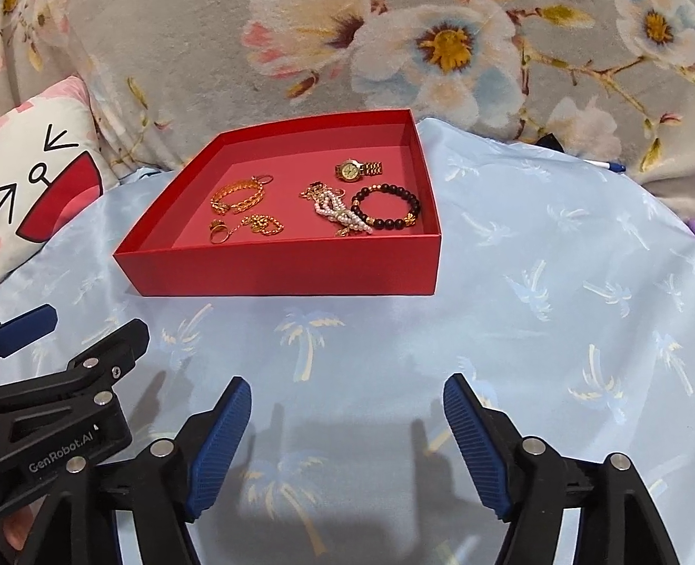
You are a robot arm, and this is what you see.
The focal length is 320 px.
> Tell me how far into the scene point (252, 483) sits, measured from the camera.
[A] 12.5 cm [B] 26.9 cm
[A]
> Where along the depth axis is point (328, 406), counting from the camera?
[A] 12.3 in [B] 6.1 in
[B]
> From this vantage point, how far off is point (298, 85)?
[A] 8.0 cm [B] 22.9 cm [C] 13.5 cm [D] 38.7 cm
[D]
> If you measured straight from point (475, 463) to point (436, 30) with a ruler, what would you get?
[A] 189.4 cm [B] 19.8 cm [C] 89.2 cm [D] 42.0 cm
[D]
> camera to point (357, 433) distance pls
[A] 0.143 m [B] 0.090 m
[A]
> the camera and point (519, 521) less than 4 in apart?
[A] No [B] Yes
[B]
